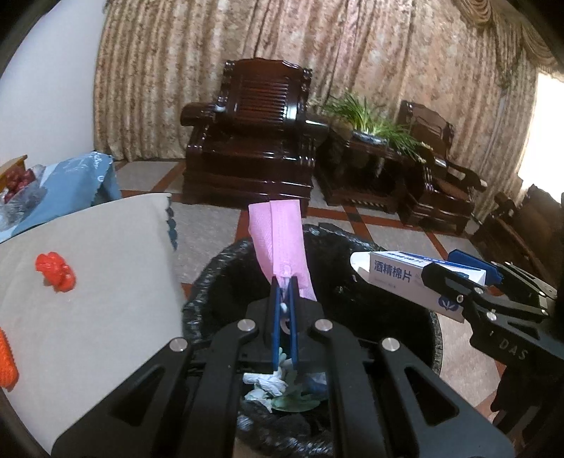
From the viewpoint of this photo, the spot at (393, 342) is 6.4 centimeters away.
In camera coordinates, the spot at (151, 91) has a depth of 145.4 centimeters.
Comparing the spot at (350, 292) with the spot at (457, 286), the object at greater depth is the spot at (350, 292).
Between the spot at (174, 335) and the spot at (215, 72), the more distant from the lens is the spot at (215, 72).
